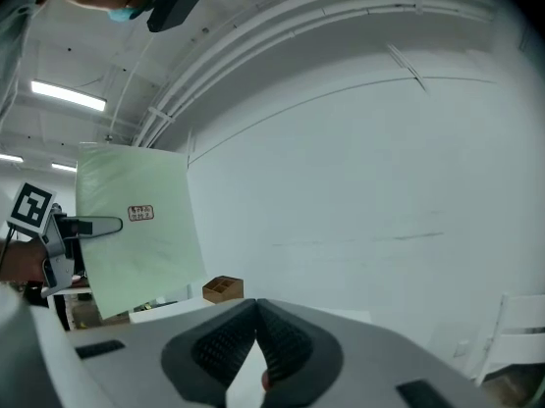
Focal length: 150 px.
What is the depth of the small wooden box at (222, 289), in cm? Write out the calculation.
Actual size ≈ 23.6 cm
Edges: (202, 289), (243, 289)
Size in pixels = 243 - 202 = 41 px
Depth = focal length × actual size / size in pixels = 150 × 23.6 / 41 = 86.3 cm
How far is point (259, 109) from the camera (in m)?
1.199
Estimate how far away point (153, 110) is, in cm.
138.4
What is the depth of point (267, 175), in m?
1.082
